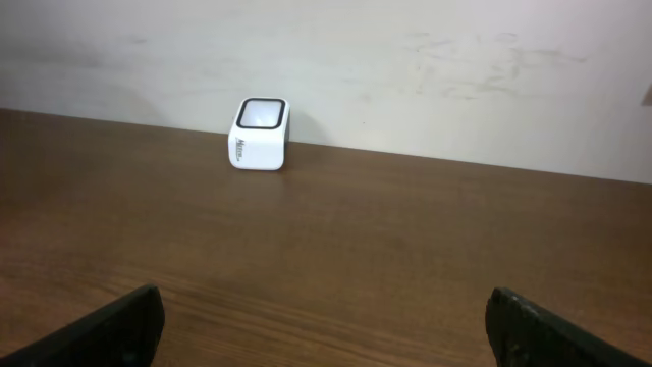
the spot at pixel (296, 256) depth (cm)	37
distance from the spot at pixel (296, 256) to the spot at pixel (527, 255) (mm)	267
